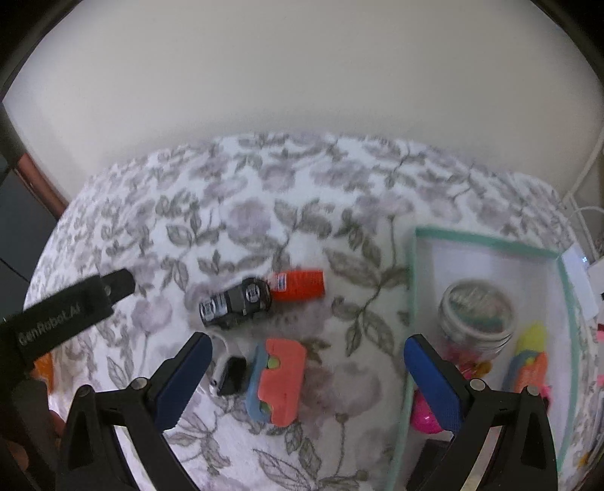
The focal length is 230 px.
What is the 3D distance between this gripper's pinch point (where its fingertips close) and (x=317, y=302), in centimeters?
7.8

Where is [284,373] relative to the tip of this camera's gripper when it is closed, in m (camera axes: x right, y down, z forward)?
(-0.017, 0.045, 0.033)

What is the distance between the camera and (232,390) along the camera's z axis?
0.161m

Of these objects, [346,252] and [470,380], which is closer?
[470,380]

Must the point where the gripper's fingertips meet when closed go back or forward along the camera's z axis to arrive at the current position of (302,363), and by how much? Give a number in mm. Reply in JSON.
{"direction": "forward", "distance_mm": 41}

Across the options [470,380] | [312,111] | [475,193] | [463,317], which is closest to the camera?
[470,380]

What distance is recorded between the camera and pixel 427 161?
0.281 meters

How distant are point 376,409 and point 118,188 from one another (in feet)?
1.946

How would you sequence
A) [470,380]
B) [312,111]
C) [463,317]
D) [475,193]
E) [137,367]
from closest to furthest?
[470,380], [463,317], [137,367], [475,193], [312,111]

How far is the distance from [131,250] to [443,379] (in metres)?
0.370

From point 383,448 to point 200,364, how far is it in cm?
15.8

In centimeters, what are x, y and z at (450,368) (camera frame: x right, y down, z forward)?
(5.8, 4.1, 7.3)

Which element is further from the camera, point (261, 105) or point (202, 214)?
point (261, 105)

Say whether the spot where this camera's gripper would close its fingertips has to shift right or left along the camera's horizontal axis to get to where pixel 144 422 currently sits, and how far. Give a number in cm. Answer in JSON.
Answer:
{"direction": "left", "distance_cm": 4.9}

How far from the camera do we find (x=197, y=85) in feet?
0.961

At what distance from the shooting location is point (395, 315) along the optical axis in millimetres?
191

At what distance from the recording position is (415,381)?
0.297 ft

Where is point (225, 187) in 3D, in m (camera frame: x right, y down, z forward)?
(-0.111, -0.110, 0.297)

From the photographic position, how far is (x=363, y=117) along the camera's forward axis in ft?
1.019

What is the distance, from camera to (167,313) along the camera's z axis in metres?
0.217

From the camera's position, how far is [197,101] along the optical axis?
0.321m

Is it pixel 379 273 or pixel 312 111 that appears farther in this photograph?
pixel 312 111

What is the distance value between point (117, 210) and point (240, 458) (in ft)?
1.466

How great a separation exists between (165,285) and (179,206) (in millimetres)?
126

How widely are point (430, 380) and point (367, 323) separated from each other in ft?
0.371

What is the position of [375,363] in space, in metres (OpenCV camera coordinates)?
(0.058, 0.080, 0.175)

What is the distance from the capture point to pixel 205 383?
17.9 cm
